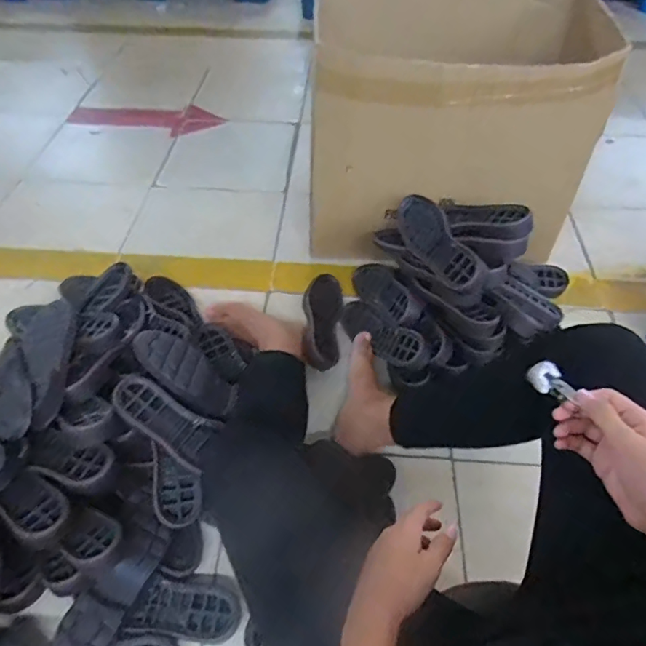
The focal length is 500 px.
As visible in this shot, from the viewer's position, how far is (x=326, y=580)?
780mm

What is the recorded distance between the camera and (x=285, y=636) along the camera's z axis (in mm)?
719

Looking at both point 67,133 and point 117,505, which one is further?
point 67,133

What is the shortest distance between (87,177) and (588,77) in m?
1.371

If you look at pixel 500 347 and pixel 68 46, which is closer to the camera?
pixel 500 347

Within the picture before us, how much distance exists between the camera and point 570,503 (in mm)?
559

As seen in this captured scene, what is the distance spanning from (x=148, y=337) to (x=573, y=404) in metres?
0.666

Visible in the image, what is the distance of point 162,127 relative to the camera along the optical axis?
1.718m

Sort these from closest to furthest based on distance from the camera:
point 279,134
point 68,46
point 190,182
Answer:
point 190,182, point 279,134, point 68,46

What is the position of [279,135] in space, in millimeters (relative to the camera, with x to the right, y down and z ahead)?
(-147, -635, 1696)

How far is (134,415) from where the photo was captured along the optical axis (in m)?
0.802

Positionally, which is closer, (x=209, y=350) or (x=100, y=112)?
(x=209, y=350)

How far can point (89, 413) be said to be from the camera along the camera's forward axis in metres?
0.789

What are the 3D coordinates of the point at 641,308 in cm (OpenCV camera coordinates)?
(76.4, -3.4, 119.8)

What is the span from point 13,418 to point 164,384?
22.1 cm

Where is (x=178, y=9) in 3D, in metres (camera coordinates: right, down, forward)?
(-0.700, -1.522, 2.426)

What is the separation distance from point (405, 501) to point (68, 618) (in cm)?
55.0

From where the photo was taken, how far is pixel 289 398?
90.7 centimetres

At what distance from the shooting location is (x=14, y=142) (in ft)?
5.607

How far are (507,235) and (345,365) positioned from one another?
0.413 metres

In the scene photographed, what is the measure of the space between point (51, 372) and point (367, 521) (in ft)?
1.845

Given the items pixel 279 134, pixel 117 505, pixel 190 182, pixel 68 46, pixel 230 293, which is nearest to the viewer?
pixel 117 505

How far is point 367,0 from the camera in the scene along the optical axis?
45.48 inches
